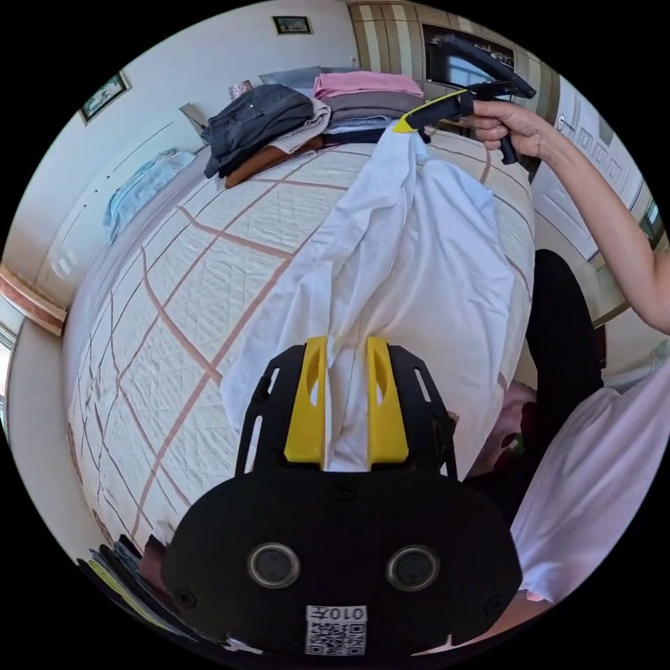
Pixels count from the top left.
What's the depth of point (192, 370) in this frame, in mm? Roughly 231 millimetres.
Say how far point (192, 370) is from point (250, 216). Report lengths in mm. It's about 308 millimetres.
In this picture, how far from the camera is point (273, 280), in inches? 10.0 inches from the camera.
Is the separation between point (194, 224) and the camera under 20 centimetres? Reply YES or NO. NO.
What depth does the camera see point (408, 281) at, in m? Maybe 0.228 metres.
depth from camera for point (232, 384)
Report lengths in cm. Maybe 21.5 centimetres.
